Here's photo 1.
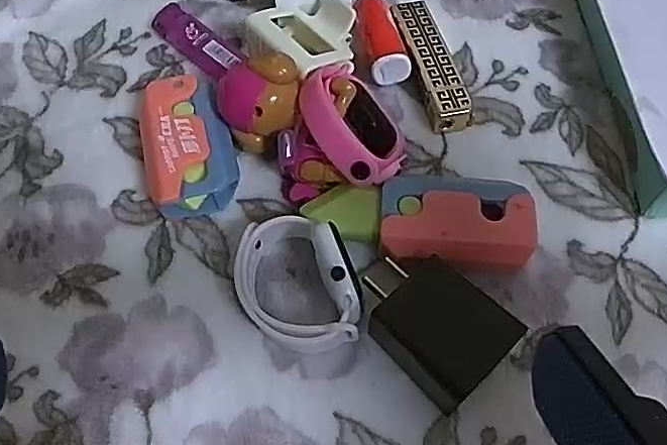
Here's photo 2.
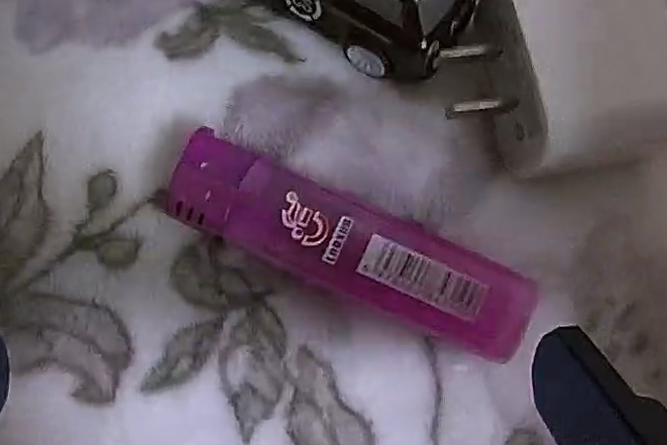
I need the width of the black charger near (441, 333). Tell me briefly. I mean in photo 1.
The width across the black charger near (441, 333) works out to 0.043 m.
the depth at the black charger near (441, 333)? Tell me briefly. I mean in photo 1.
The black charger near (441, 333) is at a depth of 0.221 m.
